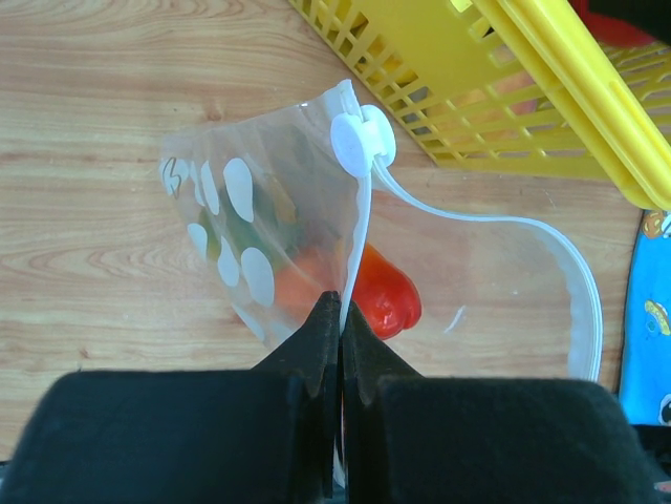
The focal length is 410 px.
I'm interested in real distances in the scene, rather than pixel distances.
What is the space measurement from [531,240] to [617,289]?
12.8cm

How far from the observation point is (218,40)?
0.342 m

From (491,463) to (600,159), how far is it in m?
0.184

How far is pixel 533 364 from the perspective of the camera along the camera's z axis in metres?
0.436

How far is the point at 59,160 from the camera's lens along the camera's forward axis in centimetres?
32.6

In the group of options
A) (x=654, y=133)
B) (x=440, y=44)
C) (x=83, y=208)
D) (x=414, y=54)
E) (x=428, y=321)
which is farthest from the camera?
(x=428, y=321)

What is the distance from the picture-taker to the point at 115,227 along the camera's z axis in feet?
1.111

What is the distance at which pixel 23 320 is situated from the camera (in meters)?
0.331

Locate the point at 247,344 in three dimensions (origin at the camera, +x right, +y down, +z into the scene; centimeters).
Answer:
(-8.5, 8.1, 37.1)

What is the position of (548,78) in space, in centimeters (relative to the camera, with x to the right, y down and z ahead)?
(8.3, -7.1, 16.2)

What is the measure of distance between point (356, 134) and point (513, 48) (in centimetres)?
9.9

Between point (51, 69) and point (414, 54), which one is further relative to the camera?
point (51, 69)

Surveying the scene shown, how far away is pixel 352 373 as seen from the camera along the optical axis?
80mm

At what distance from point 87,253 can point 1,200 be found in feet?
0.242

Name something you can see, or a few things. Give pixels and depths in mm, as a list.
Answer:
- red toy food (386, 299): 266 mm
- basket (545, 95): 169 mm
- white slider (362, 143): 107 mm

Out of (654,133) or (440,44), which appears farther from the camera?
(440,44)

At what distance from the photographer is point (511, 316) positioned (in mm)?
426

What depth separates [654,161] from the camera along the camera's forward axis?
157mm
